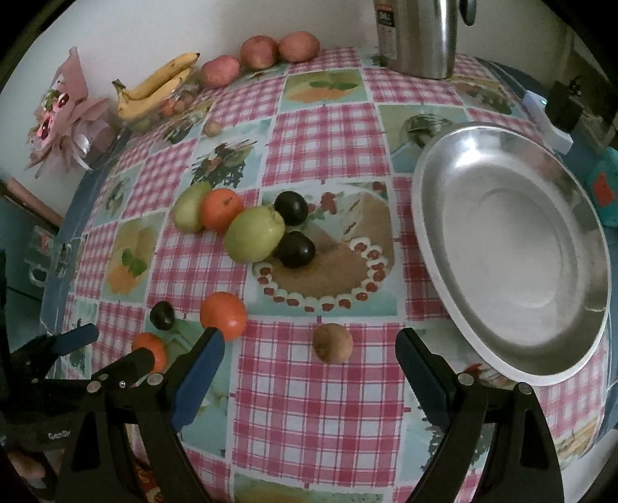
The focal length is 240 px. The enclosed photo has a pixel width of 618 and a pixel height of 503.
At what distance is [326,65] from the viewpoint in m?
0.292

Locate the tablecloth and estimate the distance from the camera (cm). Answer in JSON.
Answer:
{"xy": [320, 406], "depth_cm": 14.4}

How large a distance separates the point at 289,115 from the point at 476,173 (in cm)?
22.7

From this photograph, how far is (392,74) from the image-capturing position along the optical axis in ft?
0.827

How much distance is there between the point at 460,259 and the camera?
15.6 centimetres

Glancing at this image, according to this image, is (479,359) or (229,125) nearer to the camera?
(479,359)

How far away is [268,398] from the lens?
15.4cm

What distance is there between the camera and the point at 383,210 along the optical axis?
0.185m

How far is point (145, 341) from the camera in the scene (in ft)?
0.542

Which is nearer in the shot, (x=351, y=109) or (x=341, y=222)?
(x=341, y=222)

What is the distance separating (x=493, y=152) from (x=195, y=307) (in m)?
0.331

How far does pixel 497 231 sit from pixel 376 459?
20.3 centimetres

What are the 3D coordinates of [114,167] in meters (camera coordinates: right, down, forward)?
(-0.426, -0.218, 0.359)

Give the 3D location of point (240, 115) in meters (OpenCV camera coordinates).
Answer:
(-0.097, -0.216, 0.281)

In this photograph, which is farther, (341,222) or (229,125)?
(229,125)

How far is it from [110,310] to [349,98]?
41.2 centimetres

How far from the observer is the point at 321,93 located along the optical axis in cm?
25.9

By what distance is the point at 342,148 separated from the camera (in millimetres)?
217
